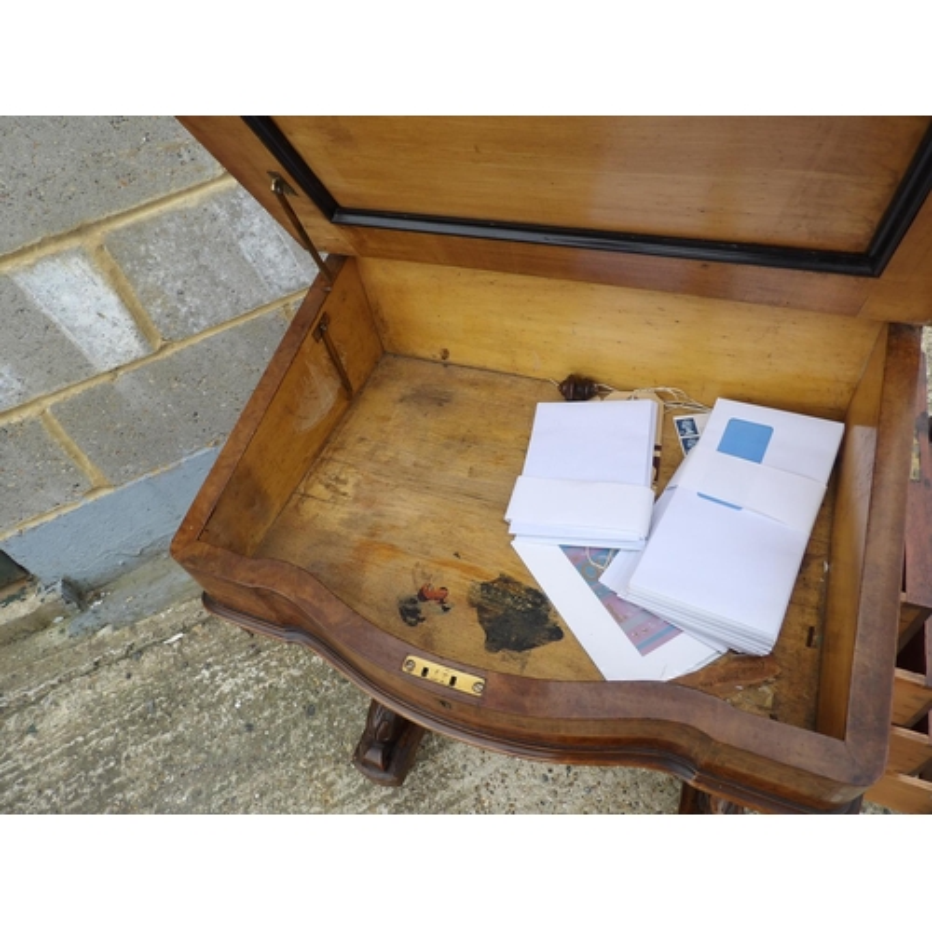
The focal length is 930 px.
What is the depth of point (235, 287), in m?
1.11
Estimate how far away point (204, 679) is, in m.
1.22
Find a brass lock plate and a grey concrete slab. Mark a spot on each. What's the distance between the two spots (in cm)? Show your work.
Brass lock plate: at (442, 675), depth ≈ 67.7 cm
Grey concrete slab: at (172, 401), depth ≈ 117.7 cm
Offset in the image plane ≈ 42.5 cm
Depth offset = 117.7 − 67.7 = 50.0 cm
Total distance = √(offset in the image plane² + depth offset²) = √(42.5² + 50.0²) = 65.6 cm
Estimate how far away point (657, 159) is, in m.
0.65
